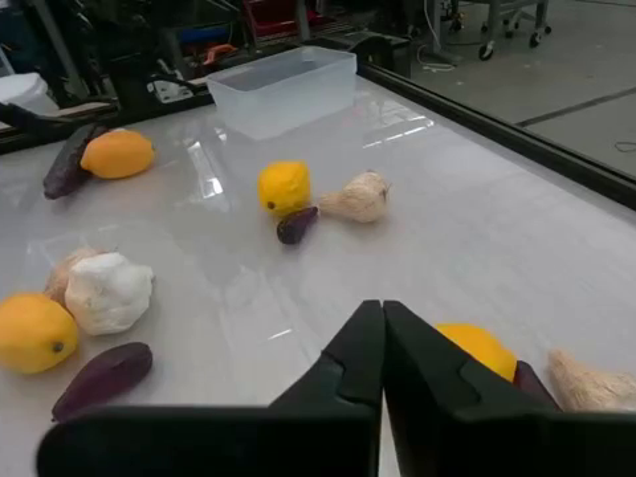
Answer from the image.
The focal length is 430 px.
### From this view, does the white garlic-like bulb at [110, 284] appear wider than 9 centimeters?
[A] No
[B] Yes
A

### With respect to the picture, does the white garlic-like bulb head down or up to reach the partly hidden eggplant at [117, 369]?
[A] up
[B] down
B

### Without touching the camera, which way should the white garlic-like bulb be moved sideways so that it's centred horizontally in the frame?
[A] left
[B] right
B

